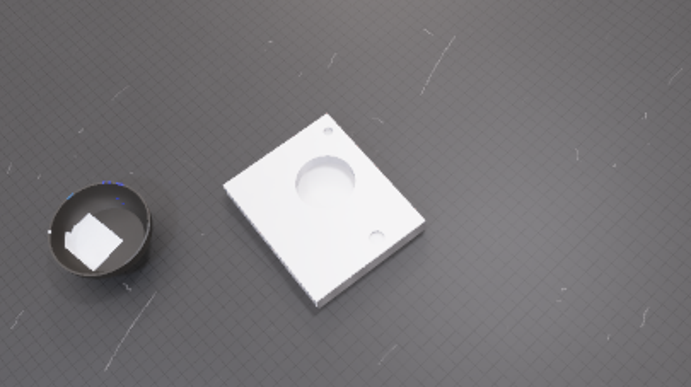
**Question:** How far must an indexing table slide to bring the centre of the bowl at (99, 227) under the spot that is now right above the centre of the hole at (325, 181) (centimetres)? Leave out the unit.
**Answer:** 18.2

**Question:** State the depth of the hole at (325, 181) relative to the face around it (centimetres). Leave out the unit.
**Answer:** 1.3

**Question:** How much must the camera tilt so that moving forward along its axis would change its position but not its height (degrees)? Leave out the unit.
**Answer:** 62

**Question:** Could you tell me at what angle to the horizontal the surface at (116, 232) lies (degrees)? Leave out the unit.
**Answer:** 0

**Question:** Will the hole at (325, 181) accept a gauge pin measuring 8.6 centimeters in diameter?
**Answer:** no

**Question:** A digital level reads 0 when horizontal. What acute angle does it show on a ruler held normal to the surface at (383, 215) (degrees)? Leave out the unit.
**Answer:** 90

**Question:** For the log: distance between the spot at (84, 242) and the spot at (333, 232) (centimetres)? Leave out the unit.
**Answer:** 20.6

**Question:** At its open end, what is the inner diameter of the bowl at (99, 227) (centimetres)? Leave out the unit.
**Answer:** 7.9

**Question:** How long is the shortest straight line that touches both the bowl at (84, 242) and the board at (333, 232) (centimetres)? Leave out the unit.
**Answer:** 6.1

